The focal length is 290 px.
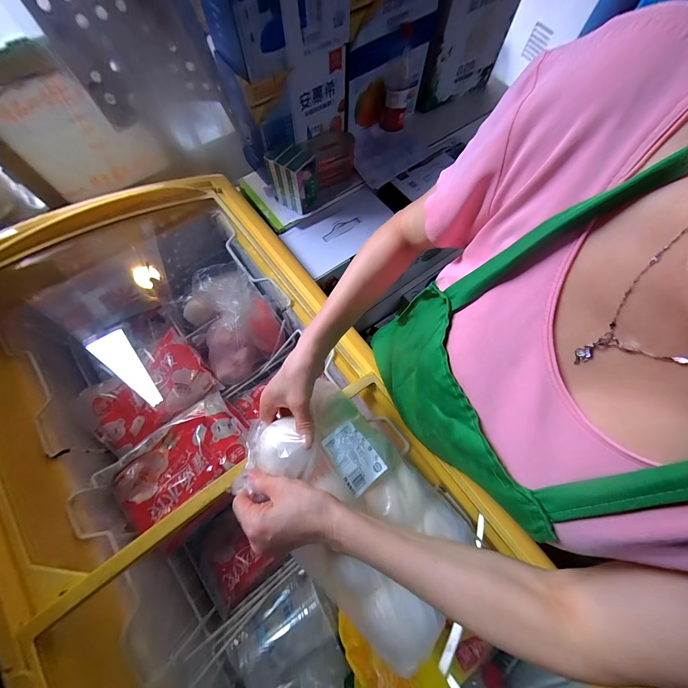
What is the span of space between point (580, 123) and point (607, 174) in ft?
0.107

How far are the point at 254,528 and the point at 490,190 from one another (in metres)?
0.360

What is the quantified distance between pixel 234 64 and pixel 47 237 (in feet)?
1.544

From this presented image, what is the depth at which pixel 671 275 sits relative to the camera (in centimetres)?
14.3

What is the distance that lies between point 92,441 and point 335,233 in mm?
678

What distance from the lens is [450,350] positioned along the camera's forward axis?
0.238 m

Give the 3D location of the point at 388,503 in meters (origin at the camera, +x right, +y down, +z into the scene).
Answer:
(0.056, 0.203, 0.369)

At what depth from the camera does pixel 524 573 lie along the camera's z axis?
26.2 cm

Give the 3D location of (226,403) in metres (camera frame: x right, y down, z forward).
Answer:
(-0.263, 0.132, 0.650)

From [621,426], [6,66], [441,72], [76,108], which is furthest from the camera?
[441,72]

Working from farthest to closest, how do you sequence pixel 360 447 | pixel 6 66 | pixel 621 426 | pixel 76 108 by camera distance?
pixel 76 108, pixel 6 66, pixel 360 447, pixel 621 426

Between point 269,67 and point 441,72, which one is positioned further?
point 441,72

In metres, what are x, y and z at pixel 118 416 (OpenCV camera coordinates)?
(-0.458, 0.148, 0.590)

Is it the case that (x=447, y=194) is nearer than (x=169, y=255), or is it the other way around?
(x=447, y=194)

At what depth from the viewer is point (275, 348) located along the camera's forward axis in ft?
2.212

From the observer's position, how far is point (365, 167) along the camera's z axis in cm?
77.8

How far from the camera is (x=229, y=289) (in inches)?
23.21

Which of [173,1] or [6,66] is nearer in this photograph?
[173,1]

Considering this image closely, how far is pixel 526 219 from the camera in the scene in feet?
0.649

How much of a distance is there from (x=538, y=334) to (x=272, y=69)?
66.0 centimetres

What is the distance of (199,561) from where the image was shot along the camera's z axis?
0.599 metres

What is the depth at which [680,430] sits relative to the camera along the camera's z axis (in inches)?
6.04

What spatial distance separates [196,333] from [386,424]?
0.515 metres
